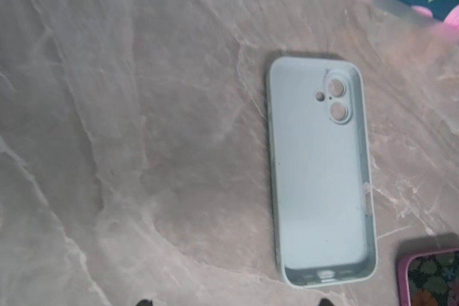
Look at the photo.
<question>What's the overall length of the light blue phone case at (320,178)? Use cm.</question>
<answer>16.0 centimetres, roughly.</answer>
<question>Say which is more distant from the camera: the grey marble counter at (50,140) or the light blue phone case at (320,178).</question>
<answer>Probably the light blue phone case.</answer>
